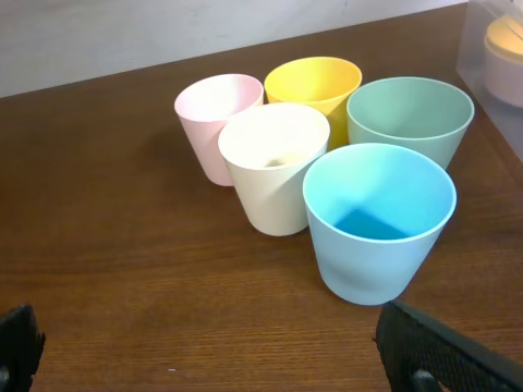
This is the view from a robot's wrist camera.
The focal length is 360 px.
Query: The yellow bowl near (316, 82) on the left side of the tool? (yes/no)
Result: no
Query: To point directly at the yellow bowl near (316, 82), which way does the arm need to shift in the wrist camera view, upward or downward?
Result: up
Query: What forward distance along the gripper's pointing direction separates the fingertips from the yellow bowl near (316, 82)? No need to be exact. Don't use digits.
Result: twenty-six centimetres
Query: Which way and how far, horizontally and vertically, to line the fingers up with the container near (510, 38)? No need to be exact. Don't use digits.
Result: right by twenty-four centimetres / up by six centimetres
